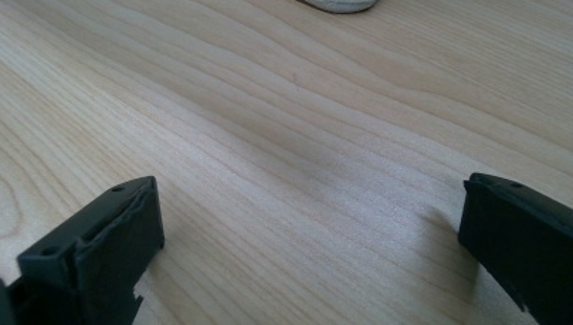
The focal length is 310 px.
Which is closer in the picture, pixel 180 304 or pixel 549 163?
pixel 180 304

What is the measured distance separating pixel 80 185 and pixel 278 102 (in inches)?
2.97

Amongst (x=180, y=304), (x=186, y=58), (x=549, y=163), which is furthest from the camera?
(x=186, y=58)

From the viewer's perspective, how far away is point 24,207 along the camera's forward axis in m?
0.099

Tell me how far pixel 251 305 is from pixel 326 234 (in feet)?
0.100

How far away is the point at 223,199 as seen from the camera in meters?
0.102

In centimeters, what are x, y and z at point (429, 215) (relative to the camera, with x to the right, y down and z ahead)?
(4.6, 1.7, 10.0)

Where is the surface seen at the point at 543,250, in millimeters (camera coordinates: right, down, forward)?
(51, 17, 61)

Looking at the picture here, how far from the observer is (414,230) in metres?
0.097

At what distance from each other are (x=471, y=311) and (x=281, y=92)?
0.095 metres

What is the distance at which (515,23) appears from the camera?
0.141 metres

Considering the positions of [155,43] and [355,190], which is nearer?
[355,190]

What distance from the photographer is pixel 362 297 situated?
0.089 m

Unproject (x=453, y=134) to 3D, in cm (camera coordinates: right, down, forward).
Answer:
(6.1, -1.0, 11.3)

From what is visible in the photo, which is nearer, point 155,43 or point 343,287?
point 343,287

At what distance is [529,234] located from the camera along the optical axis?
0.064 m

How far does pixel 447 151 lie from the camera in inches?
4.34

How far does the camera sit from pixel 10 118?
0.115m

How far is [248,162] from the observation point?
10.8 centimetres

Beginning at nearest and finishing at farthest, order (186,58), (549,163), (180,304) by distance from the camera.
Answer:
(180,304)
(549,163)
(186,58)

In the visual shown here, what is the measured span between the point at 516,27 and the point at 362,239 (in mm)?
125

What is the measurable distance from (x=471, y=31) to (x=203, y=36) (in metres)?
0.120

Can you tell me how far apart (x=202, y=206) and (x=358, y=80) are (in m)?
0.078
